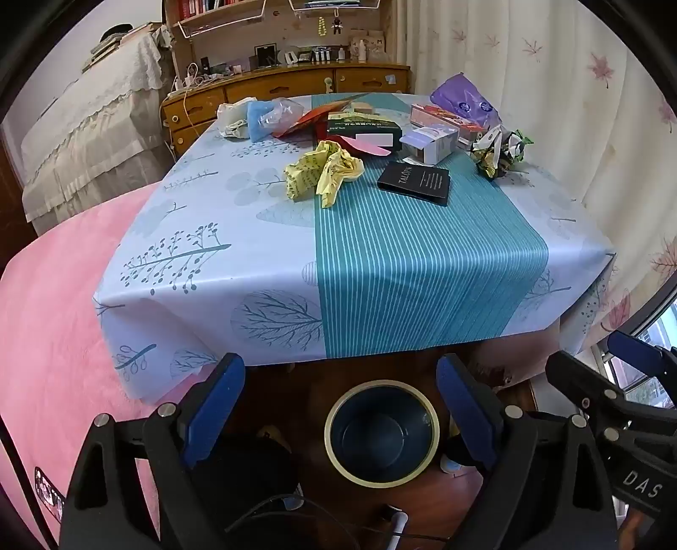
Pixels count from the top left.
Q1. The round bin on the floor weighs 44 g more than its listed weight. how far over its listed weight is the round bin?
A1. It's 44 g over.

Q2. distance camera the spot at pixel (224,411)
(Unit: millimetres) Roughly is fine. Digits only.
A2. 89

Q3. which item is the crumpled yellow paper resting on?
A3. It's on the table with the patterned tablecloth.

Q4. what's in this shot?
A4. A gripper's-eye view of a bedroom, with crumpled wrappers and small boxes on a cloth-covered table, a bin on the floor below and a pink bed to the left.

